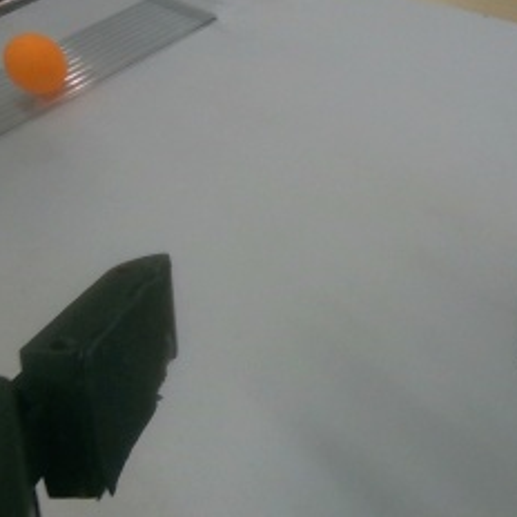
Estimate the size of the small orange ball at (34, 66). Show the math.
True size ≈ 3.8 cm
Edges: (34, 34), (34, 92)
Size in the image = 92 − 34 = 58 px
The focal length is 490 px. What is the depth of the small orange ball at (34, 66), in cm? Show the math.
Distance = focal length × true size / size in the image = 490 × 3.8 / 58 = 32.1 cm
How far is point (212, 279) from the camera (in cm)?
23.5
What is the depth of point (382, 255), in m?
0.234
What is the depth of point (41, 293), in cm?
24.1
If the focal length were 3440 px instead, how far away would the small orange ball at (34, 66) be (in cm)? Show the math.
Distance = focal length × true size / size in the image = 3440 × 3.8 / 58 = 225.4 cm
